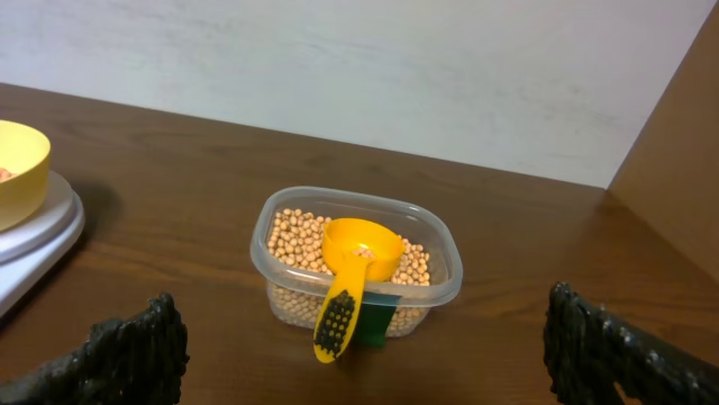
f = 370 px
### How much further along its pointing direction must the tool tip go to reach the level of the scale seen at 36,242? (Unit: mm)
The scale seen at 36,242 is 156 mm ahead.

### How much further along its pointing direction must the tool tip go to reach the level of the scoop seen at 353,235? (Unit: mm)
The scoop seen at 353,235 is 202 mm ahead.

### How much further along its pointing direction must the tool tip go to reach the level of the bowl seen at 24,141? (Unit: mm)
The bowl seen at 24,141 is 212 mm ahead.

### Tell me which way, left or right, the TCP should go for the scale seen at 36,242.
Hmm, left.

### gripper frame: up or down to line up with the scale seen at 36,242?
In gripper coordinates, pointing straight at the scale seen at 36,242 requires the gripper to move down.

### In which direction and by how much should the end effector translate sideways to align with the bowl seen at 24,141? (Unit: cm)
About 27 cm to the left, I think.

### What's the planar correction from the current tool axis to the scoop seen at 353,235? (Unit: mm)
Move the gripper 4 mm to the left and 87 mm down.

